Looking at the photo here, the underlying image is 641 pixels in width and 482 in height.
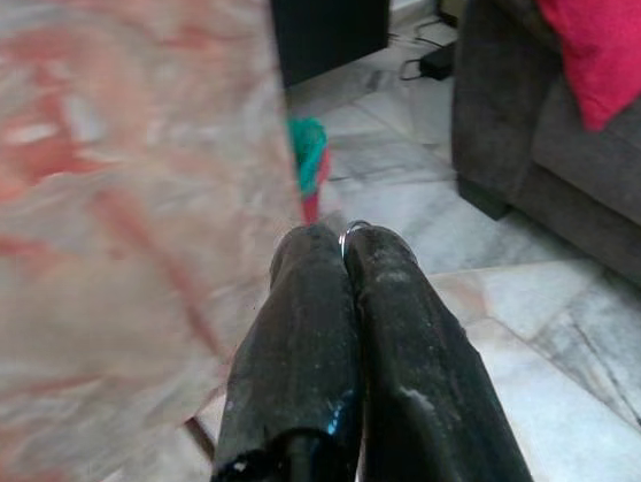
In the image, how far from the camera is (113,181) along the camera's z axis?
1.117 ft

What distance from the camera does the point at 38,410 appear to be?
1.359 feet

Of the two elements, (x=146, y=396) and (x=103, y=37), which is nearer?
(x=103, y=37)

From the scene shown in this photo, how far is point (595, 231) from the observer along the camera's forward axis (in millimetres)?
824

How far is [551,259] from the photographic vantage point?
3.088ft

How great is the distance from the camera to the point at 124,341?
43.4 cm

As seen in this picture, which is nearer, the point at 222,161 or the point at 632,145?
the point at 222,161

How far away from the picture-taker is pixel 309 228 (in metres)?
0.092

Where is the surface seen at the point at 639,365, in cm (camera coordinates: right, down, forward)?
(54.8, 21.3, 80.4)

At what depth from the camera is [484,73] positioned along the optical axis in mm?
843

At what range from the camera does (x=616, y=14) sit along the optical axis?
0.586 m

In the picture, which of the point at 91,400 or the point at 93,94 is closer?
the point at 93,94

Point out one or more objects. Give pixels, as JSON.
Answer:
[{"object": "thin metal key ring", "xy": [354, 227]}]

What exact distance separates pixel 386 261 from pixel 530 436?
80.6cm

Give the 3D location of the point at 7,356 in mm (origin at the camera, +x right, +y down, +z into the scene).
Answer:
(-252, 92, 364)

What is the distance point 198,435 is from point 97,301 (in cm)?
32.1

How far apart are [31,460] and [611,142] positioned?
2.772ft

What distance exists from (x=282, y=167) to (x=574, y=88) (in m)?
0.499
